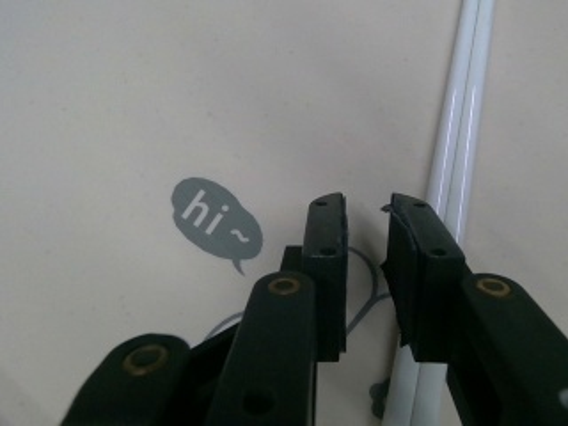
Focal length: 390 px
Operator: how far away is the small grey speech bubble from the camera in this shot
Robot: Around 11.6 centimetres
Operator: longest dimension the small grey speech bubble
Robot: Around 3.2 centimetres
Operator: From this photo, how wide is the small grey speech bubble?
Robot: Around 1.7 centimetres
